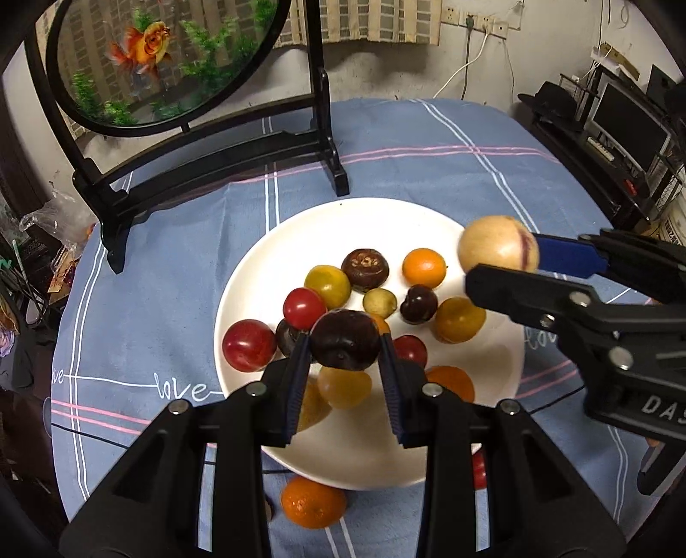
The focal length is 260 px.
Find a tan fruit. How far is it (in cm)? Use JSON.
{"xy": [498, 241], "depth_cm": 8.9}
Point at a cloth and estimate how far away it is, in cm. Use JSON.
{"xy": [134, 344], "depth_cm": 21.4}
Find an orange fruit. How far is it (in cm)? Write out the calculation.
Location: (425, 266)
Edges: (402, 263), (446, 271)
Size in the image = sqrt((446 - 402)^2 + (271 - 263)^2) = 45 px
Physical size ≈ 3.8 cm
Distance from the camera = focal length * physical size / size in the image = 260 * 3.8 / 45 = 22.0 cm
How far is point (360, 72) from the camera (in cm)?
75.5
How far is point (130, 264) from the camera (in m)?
0.276
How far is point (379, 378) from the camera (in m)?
0.195
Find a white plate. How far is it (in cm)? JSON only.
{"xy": [353, 450], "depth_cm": 16.1}
